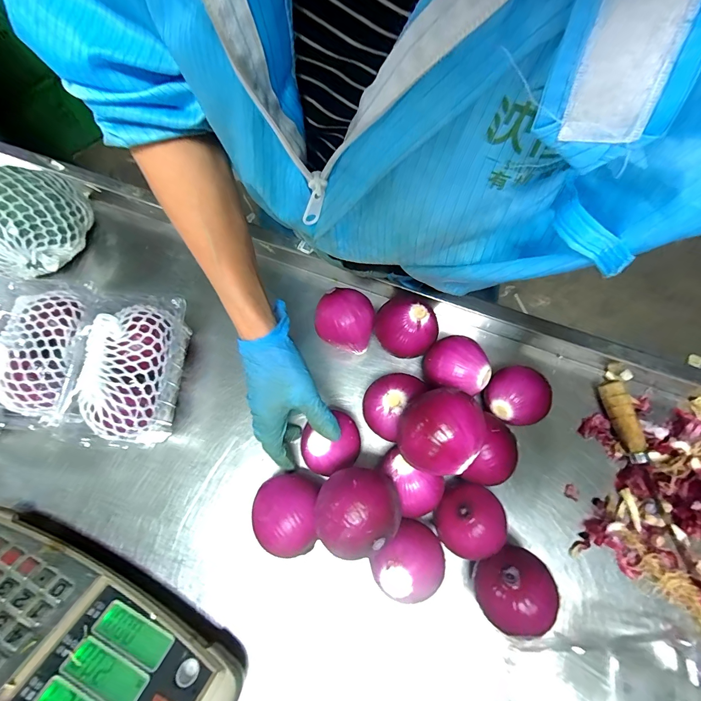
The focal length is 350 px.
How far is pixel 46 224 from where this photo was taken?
45.1cm

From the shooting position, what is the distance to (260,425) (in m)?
0.355

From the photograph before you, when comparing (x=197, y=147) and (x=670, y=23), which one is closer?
(x=670, y=23)

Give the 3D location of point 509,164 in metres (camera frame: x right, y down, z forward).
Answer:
(0.067, -0.078, 0.148)

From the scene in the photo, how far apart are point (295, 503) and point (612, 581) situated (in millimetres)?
352

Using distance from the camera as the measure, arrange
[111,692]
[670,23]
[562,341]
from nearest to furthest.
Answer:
[670,23] < [111,692] < [562,341]

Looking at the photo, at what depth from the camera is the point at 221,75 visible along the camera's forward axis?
0.183 metres

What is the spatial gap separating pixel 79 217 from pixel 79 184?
56 millimetres

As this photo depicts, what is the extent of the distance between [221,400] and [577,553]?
0.443 meters

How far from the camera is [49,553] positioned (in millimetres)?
360

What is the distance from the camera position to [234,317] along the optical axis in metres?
0.320

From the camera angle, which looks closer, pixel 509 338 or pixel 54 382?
pixel 54 382

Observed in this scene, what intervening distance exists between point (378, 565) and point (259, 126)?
363mm

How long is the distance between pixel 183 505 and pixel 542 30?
18.93 inches

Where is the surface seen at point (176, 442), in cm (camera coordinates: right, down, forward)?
(-20.9, 11.1, 42.4)

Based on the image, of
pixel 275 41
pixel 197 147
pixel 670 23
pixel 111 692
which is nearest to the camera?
pixel 670 23

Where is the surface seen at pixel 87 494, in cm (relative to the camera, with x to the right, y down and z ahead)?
(-30.7, 16.9, 41.3)

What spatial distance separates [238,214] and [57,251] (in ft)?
1.057

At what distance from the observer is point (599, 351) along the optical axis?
1.375 feet

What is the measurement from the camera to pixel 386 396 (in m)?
0.384

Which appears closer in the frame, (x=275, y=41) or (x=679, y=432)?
(x=275, y=41)

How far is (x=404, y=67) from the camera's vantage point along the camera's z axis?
0.446 feet

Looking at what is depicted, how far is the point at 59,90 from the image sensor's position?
1.422 meters
